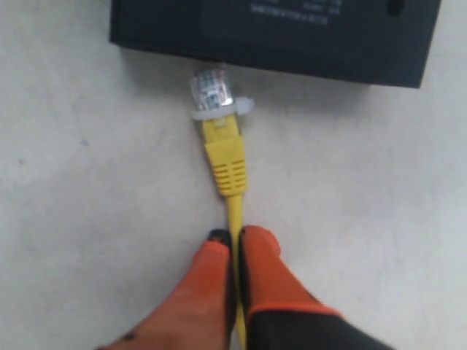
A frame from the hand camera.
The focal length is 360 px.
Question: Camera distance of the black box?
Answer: 9.2cm

